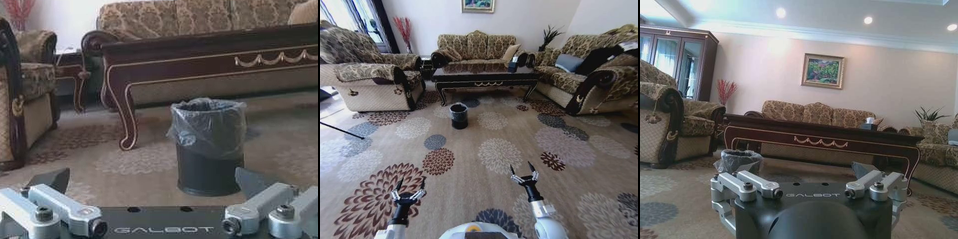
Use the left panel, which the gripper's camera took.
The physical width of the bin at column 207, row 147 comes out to 20.3 cm.
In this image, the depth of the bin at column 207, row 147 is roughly 107.6 cm.
